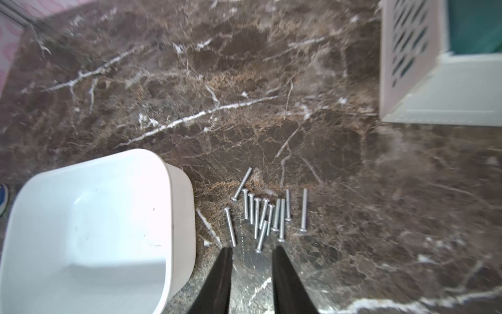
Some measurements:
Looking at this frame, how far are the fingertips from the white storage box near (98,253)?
293 mm.
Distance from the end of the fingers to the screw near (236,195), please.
123 mm.
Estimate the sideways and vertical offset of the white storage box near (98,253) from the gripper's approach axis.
226 mm to the left / 149 mm down.
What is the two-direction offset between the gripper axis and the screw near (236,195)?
17 mm to the left / 48 mm down.
